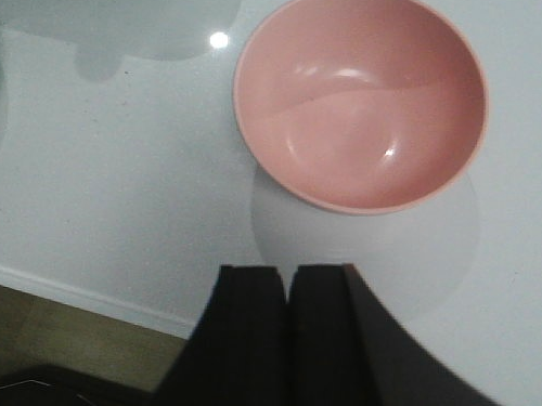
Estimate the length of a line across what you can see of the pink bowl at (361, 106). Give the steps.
Physical span ≈ 13.3 cm
Opposite edges: (234, 100), (486, 100)
Apparent span = 486 - 234 = 252 px
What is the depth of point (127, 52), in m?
0.357
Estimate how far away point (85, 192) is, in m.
0.322
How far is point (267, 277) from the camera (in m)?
0.106
